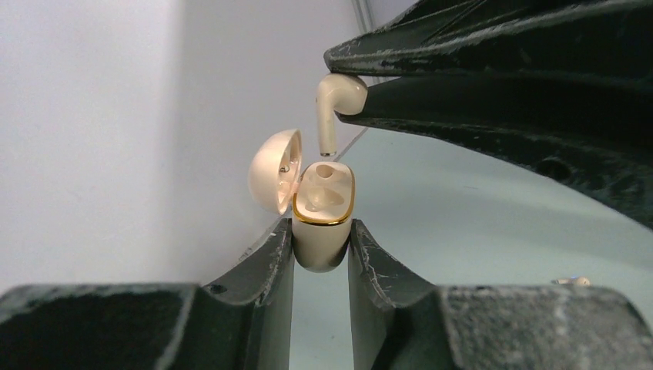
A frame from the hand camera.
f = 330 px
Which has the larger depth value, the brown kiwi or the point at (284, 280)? brown kiwi not visible
Camera distance of the point at (364, 306)? Measure in mm. Digits only. 80
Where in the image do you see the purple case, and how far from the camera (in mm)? not in frame
does the camera sit more than 60 millimetres from the cream charging case
Yes or no? yes
Does this frame include the earbud? Yes or no? yes
